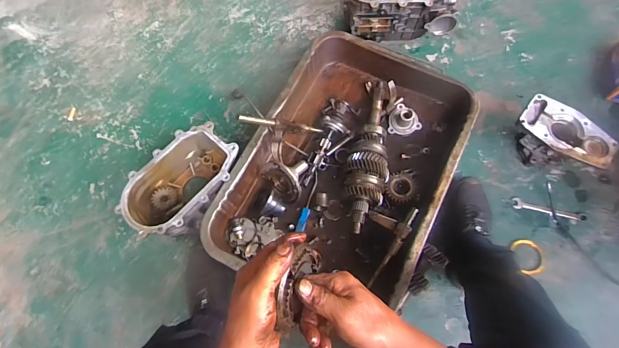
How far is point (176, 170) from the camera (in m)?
0.77
